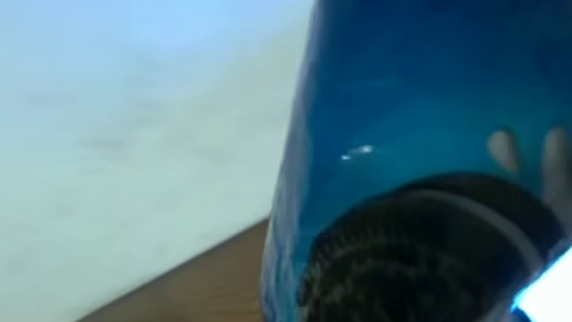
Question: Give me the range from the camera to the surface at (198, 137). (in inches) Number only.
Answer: 9.9

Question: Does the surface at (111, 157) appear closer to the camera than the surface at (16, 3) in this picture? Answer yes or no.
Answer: No

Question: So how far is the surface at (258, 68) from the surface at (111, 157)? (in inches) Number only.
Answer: 3.9

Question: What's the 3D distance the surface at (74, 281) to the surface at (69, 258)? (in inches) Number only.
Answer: 3.4

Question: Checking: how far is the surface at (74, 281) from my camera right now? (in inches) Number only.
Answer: 19.5

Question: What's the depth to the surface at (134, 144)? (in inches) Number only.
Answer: 9.8

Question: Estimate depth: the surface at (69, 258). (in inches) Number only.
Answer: 16.6

